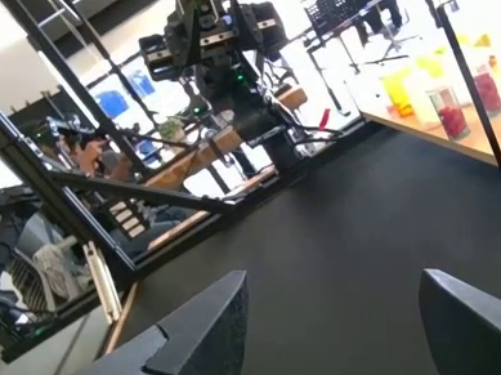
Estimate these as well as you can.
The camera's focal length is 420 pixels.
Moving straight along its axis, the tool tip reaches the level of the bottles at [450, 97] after 39.4cm.
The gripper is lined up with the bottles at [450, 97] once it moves 15.0cm right and 2.5cm up.
